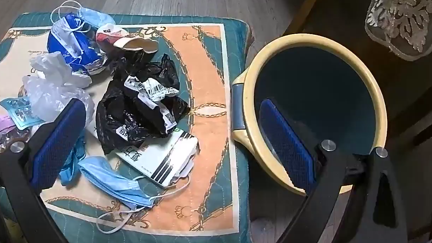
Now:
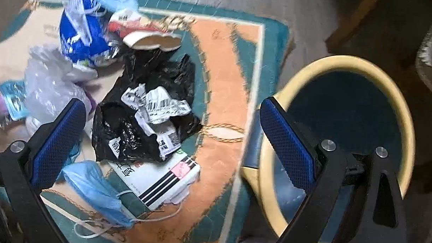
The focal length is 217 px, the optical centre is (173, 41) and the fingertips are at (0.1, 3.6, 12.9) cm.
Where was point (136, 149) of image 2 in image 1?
[140, 132]
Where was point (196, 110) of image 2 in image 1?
[182, 96]
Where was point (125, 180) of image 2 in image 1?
[135, 165]
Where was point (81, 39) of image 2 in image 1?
[71, 55]
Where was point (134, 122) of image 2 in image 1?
[137, 104]
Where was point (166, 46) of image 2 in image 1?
[147, 49]
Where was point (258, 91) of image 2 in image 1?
[230, 73]
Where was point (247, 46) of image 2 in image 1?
[213, 41]
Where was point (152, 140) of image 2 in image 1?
[156, 113]
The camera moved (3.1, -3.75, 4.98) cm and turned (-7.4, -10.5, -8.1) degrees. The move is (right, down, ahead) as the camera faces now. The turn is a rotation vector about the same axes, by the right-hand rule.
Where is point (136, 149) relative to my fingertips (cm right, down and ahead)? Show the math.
Same point in image 1: (140, 132)
Lens distortion: too large to triangulate
Depth by eye ≈ 19.1 cm
Right of the camera ≈ -3.6 cm
Down from the camera ≈ 10.5 cm
From the fingertips = (right, down, depth) - fingertips = (-3.6, 10.5, 19.1) - (0.1, 3.6, 12.9) = (-3.7, 6.9, 6.2) cm
Would closing now pinch that exact spot? no
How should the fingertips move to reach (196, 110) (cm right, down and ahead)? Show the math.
Same point in image 1: (182, 96)
Lens distortion: small
With the camera's turn undone = (182, 96) rotated by (7.4, 10.5, 8.1) degrees = (216, 71)
Shift in y = 71 - 110 = -39 px
Pixels from centre = 71 - 41 = 30 px
Depth = (focal length * move down - pixels from centre * move ahead) / shift = (217 * (-3.75) - 30 * 4.98) / (-39) = (-813.75 - 149.4) / (-39) = -963.15 / (-39) = 24.7 cm
Right of the camera ≈ 2.8 cm
Down from the camera ≈ 8.2 cm
From the fingertips = (right, down, depth) - fingertips = (2.8, 8.2, 24.7) - (0.1, 3.6, 12.9) = (2.7, 4.6, 11.8) cm
Would closing now pinch that exact spot? no
